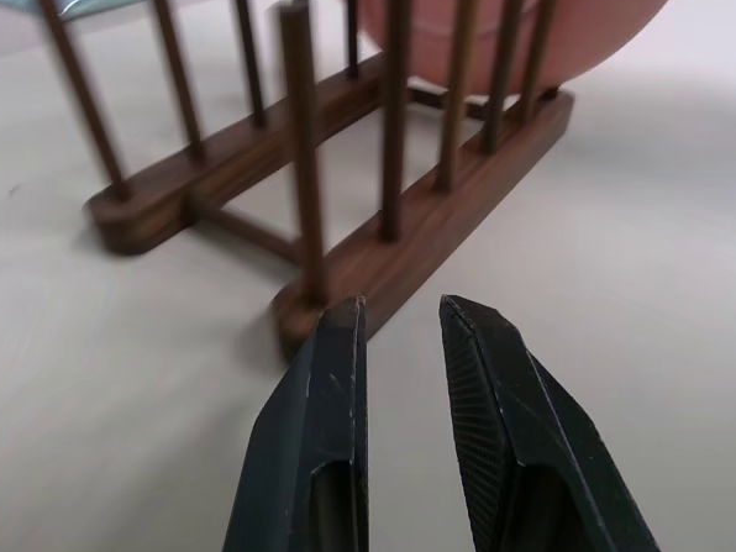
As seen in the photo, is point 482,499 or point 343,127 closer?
point 482,499

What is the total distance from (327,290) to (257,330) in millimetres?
33

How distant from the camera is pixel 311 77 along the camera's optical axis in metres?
0.106

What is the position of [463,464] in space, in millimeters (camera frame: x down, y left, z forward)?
(31, -16, 81)

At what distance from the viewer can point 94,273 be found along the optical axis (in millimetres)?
183

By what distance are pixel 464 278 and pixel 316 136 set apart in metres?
0.091

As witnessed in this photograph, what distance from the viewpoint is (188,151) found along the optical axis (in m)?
0.212

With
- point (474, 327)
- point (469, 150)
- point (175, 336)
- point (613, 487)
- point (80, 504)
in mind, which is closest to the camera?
point (613, 487)

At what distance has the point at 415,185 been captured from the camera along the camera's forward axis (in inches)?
7.64

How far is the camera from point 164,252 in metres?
0.193

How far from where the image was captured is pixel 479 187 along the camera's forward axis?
7.83 inches

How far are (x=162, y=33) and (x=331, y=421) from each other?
0.174 meters

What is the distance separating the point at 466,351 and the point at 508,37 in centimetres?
14.5

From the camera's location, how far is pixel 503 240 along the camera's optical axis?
0.202 metres

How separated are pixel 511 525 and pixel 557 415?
0.051ft

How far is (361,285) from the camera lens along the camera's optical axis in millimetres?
151

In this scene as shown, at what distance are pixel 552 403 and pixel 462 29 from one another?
5.05 inches

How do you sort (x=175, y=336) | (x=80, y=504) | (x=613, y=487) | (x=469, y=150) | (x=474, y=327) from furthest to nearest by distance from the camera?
(x=469, y=150), (x=175, y=336), (x=80, y=504), (x=474, y=327), (x=613, y=487)

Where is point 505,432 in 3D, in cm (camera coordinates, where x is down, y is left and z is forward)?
(2.0, -1.8, 6.3)

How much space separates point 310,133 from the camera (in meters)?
0.114

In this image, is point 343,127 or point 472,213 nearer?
point 472,213

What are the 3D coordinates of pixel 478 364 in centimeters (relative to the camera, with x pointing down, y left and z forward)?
(1.3, -1.6, 7.3)

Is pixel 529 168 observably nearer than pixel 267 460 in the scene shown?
No
